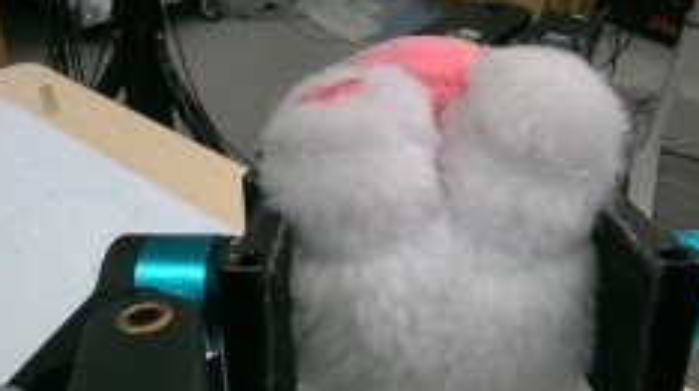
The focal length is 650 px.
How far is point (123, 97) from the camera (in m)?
1.547
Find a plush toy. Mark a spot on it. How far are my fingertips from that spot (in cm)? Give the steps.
Where the fingertips would meet: at (412, 219), depth ~ 11.2 cm
Plush toy: at (446, 213), depth ~ 8.8 cm
Forward = object depth - fingertip depth = 8.8 - 11.2 = -2.4 cm
Right of the fingertips ~ 0.3 cm
Down from the fingertips ~ -0.2 cm
Straight-line distance = sqrt(forward**2 + right**2 + down**2) = sqrt((-2.4)**2 + 0.3**2 + (-0.2)**2) = 2.4 cm
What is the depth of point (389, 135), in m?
0.088
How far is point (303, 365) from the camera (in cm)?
9.1
